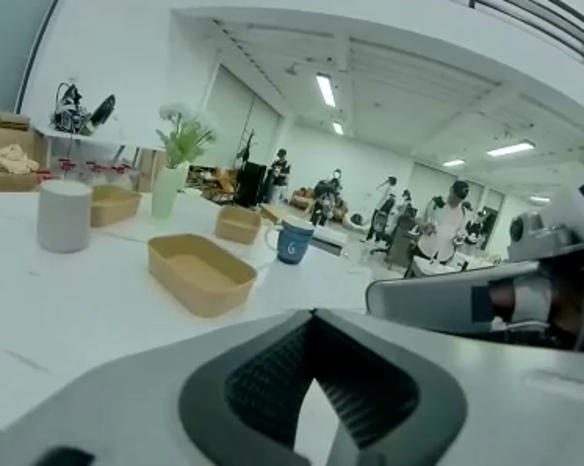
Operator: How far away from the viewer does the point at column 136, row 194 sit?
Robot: 51.7cm
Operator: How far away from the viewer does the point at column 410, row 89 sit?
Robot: 266.7cm
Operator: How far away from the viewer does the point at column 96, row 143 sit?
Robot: 172.9cm
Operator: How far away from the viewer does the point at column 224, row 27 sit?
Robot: 260.4cm
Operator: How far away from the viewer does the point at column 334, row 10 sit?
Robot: 149.0cm
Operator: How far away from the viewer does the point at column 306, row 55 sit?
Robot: 285.9cm
